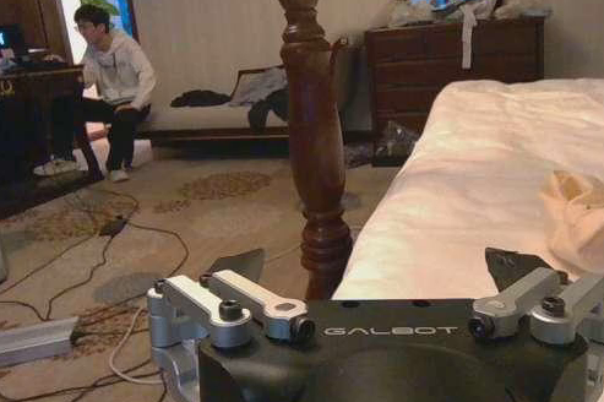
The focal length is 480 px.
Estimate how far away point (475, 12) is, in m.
3.208
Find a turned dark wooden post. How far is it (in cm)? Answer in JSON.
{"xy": [314, 121], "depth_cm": 84.0}
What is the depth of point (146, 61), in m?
3.465
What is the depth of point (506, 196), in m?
0.604
